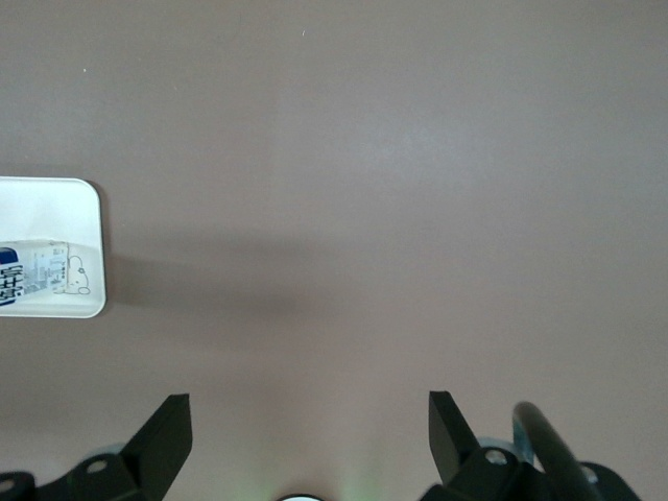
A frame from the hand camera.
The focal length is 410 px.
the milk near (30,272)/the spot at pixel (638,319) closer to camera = The milk near (30,272)
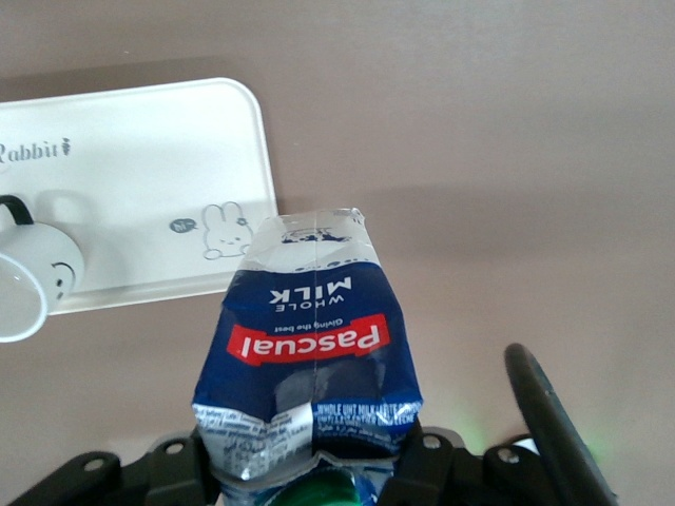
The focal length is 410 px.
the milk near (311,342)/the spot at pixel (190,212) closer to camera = The milk near (311,342)
